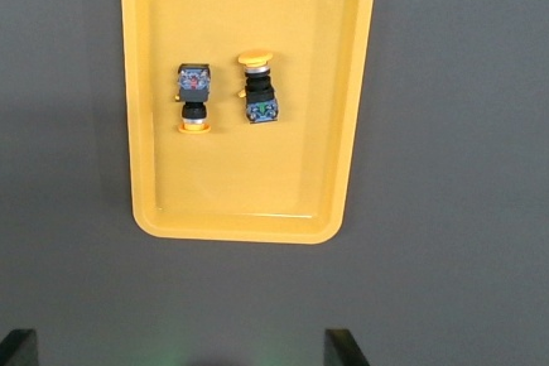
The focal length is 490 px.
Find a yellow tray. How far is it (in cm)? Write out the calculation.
Pixel: (144, 97)
Opposite edges: (126, 99), (359, 105)
Span in pixels = √((359 - 126)² + (105 - 99)²) = 233 px
Real span ≈ 26.7 cm
Distance from the camera = focal length · real span / span in pixels = 490 · 26.7 / 233 = 56.2 cm
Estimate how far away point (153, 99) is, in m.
0.595
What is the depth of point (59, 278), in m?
0.713
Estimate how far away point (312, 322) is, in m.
0.715
